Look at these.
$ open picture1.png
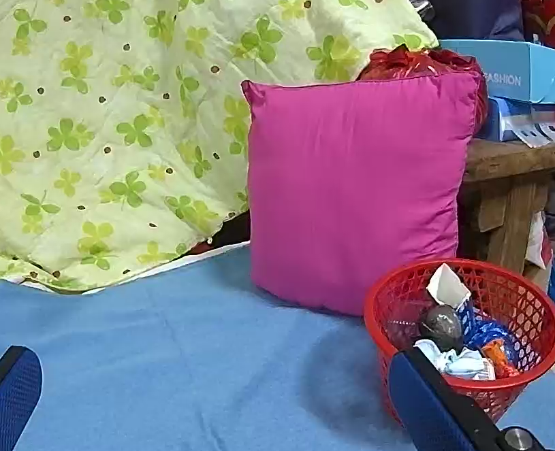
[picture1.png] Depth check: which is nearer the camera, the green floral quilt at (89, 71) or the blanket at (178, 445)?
The blanket.
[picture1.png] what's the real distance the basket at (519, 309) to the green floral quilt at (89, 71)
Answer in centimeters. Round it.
Around 112 centimeters.
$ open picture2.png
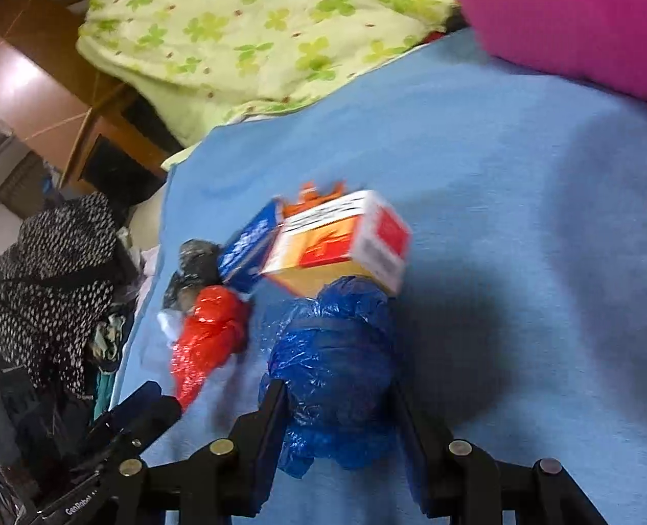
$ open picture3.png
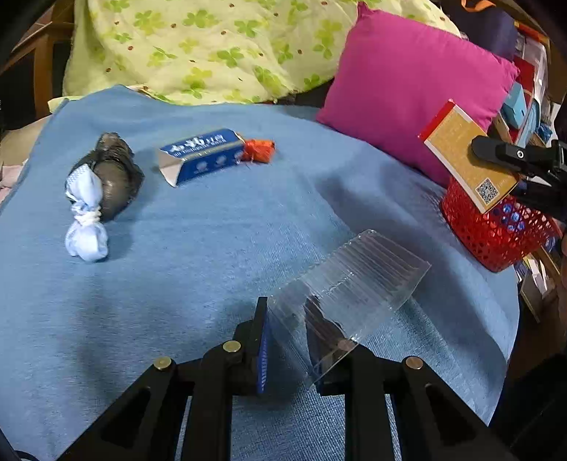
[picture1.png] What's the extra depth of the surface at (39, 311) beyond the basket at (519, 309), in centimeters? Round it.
Around 24 centimeters.
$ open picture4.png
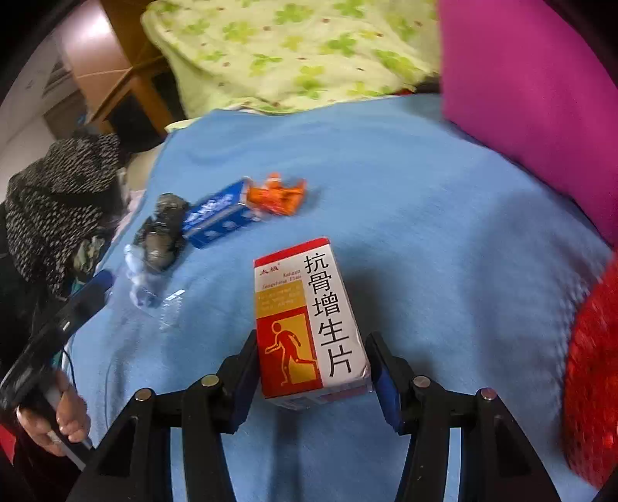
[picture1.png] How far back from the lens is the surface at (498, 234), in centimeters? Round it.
Around 74 centimeters.
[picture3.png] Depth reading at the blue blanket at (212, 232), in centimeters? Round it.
Around 18 centimeters.
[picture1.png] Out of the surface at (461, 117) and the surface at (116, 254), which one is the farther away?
The surface at (116, 254).
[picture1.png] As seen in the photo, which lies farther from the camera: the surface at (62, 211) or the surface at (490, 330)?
The surface at (62, 211).
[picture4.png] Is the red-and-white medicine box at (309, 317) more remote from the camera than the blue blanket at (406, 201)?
No.
